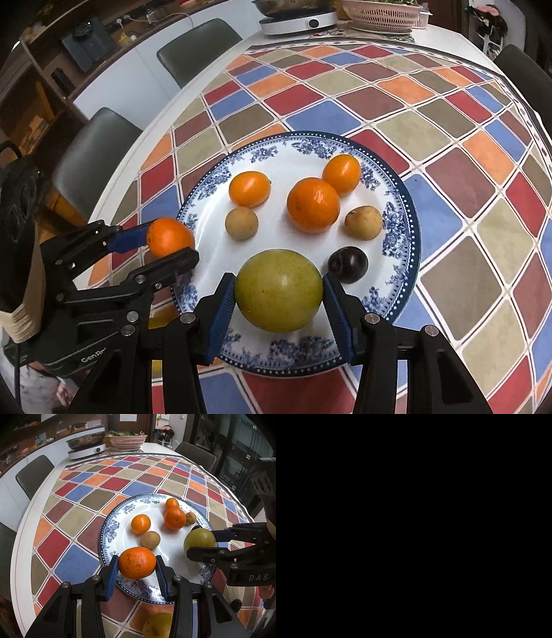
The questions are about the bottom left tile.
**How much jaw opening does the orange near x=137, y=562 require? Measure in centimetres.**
4 centimetres

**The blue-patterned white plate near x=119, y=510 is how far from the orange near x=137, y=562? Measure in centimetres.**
13 centimetres

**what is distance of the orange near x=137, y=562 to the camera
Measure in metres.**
0.09 metres

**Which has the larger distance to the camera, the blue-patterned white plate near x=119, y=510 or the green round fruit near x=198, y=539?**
the blue-patterned white plate

